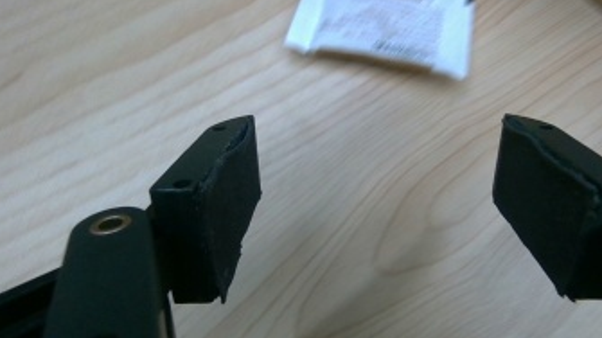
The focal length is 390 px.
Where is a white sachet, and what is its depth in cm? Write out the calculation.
Location: (380, 22)
Opposite edges: (297, 8), (472, 32)
Size in the image = √((472 - 297)² + (32 - 8)²) = 177 px
Real size ≈ 6.8 cm
Distance = focal length × real size / size in the image = 390 × 6.8 / 177 = 15.0 cm
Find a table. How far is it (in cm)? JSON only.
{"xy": [106, 45], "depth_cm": 14.4}
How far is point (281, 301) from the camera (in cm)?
11.4
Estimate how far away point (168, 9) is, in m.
0.153
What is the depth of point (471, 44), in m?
0.157
